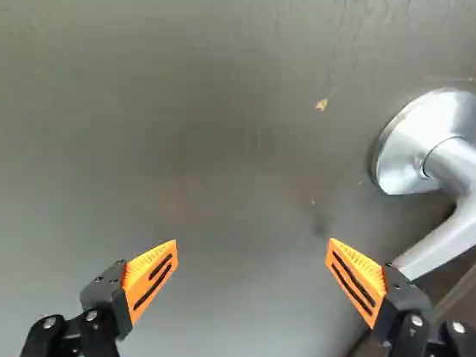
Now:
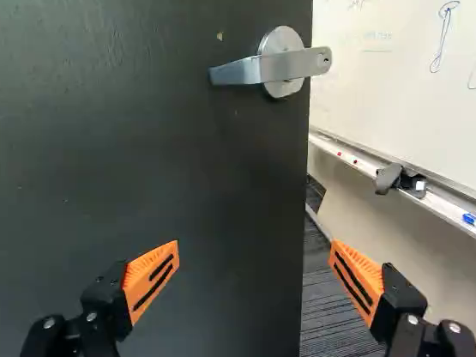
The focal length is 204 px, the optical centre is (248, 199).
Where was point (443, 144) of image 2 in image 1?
hidden
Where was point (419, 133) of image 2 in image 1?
hidden
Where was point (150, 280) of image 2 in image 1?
on the gripper
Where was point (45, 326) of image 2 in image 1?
on the gripper
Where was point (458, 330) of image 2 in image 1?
on the gripper
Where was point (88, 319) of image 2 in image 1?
on the gripper
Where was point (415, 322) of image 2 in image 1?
on the gripper
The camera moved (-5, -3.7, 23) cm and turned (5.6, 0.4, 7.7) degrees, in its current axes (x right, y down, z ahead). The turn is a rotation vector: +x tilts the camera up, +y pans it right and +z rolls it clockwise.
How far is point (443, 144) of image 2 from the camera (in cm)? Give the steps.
Match in image 1: hidden, so can't triangulate
Depth ≈ 51.8 cm
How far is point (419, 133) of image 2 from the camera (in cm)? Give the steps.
Match in image 1: hidden, so can't triangulate
Depth ≈ 57.7 cm
